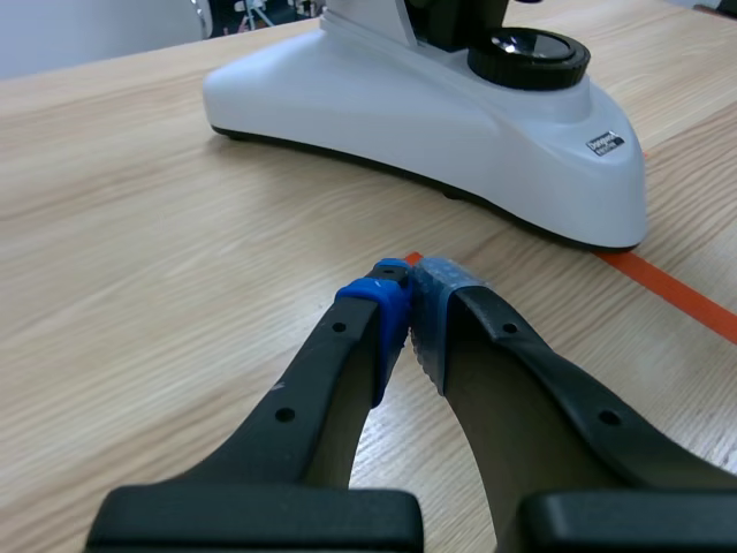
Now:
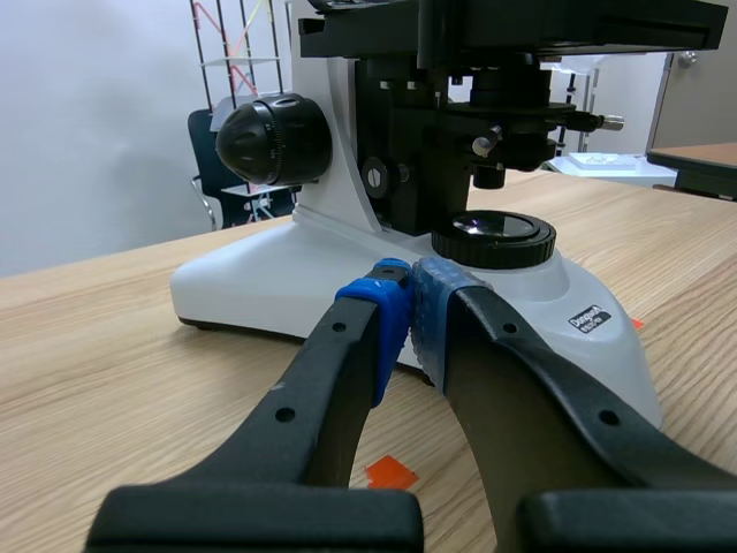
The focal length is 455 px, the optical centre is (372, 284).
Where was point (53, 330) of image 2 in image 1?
[89, 135]
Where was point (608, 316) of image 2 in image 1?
[622, 141]
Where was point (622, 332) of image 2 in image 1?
[631, 157]
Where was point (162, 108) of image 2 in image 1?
out of view
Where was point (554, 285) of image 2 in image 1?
[578, 109]
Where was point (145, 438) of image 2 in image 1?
[206, 232]
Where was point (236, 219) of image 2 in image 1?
[229, 20]
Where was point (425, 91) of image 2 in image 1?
out of view
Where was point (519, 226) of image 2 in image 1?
[556, 47]
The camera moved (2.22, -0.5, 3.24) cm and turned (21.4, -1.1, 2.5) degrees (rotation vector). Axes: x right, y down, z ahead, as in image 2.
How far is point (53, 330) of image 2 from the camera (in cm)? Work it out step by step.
Match in image 1: (89, 135)
Lens distortion: small
With the camera's turn undone = (89, 135) rotated by (-21.4, 1.1, -2.5) degrees = (111, 322)
Disparity in x = 111 - 53 = 58 px
Pixels from centre = 111 - 372 = -261 px
Depth = (focal length * move right - pixels from centre * move ahead) / disparity = (455 * 2.22 - (-261) * 3.24) / 58 = (1010.1 - (-845.64)) / 58 = 1855.74 / 58 = 32.0 cm
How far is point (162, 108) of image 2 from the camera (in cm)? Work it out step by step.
Match in image 1: out of view, so can't triangulate
Depth: about 160.6 cm
